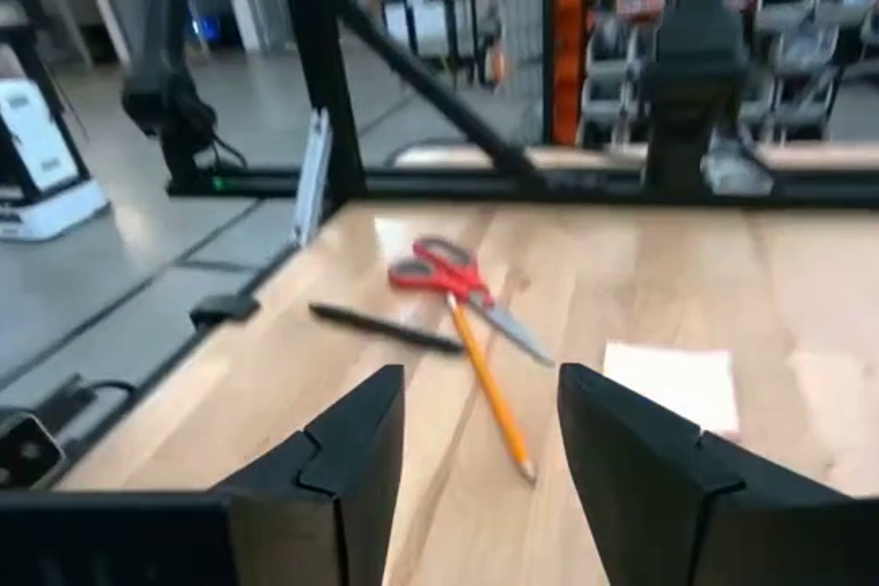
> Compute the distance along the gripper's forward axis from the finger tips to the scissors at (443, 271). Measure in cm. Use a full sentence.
The approach depth from the fingertips to the scissors at (443, 271) is about 34 centimetres.
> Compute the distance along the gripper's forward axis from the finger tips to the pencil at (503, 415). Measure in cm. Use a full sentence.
The approach depth from the fingertips to the pencil at (503, 415) is about 17 centimetres.
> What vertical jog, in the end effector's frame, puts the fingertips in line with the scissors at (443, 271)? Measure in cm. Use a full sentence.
The TCP, moving up or down in gripper coordinates to center on the scissors at (443, 271), needs to go 8 centimetres down.
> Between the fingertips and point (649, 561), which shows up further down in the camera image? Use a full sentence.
In the camera image, point (649, 561) appears further down.
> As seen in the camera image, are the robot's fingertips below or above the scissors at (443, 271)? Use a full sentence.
The robot's fingertips appear below the scissors at (443, 271) in the camera image.
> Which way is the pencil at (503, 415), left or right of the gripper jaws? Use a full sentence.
The side of the gripper that the pencil at (503, 415) is on is the right.
